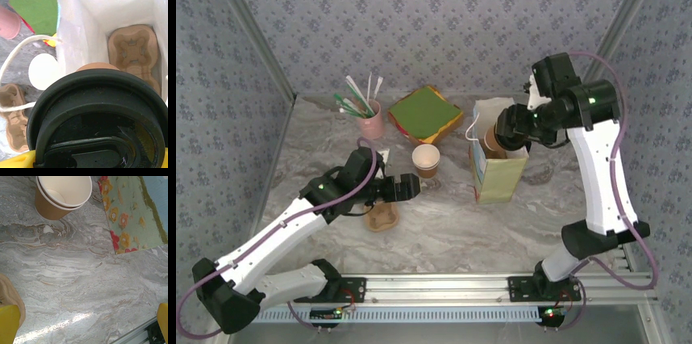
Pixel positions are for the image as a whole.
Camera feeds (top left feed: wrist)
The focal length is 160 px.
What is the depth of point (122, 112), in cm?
7.2
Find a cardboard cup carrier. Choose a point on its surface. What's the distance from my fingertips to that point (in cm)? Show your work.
Where the fingertips would meet: pixel (99, 158), depth ≈ 9.3 cm
Cardboard cup carrier: pixel (132, 49), depth ≈ 37.5 cm
Ahead = object depth - fingertip depth = 37.5 - 9.3 = 28.2 cm
Right of the fingertips ≈ 8.0 cm
Down from the fingertips ≈ -15.1 cm
Straight-line distance = sqrt(ahead^2 + right^2 + down^2) = sqrt(28.2^2 + 8.0^2 + (-15.1)^2) = 33.0 cm
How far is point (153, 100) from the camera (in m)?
0.084
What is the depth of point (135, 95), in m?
0.082
